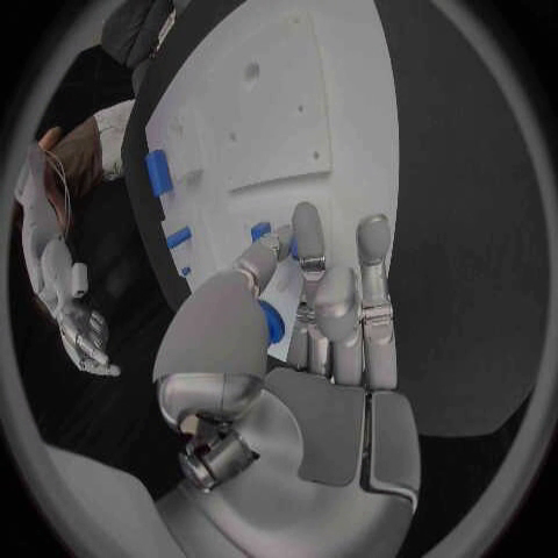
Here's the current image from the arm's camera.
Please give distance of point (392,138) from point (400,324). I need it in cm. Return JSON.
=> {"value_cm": 13.5}
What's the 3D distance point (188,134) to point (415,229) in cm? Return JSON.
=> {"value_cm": 24.6}
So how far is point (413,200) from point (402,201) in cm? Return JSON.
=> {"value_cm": 0.8}
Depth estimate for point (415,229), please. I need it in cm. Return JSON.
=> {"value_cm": 9.2}
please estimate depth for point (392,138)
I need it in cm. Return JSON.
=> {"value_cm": 7.3}
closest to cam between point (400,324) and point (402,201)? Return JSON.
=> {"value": "point (402,201)"}
